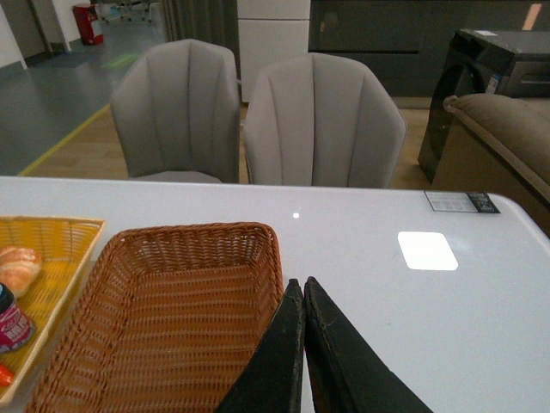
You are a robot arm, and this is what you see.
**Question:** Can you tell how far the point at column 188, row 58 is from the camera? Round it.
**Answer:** 42 inches.

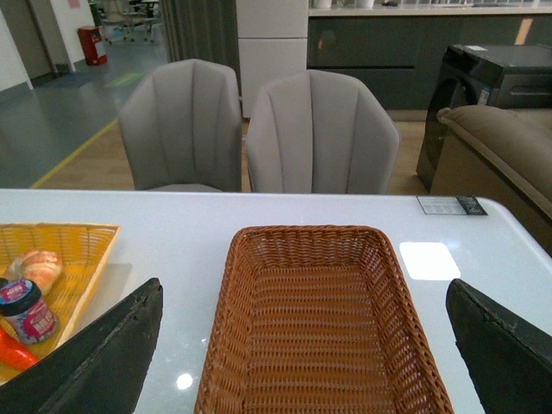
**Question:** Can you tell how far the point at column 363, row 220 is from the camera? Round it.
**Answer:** 28 inches.

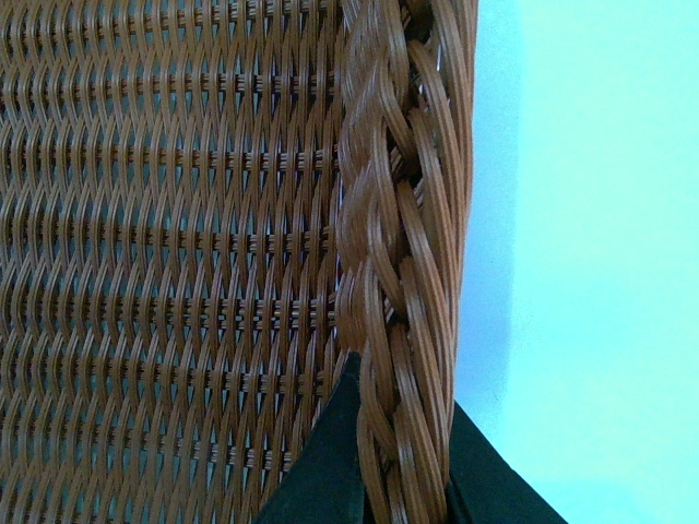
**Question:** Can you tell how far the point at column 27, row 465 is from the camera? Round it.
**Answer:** 6 inches.

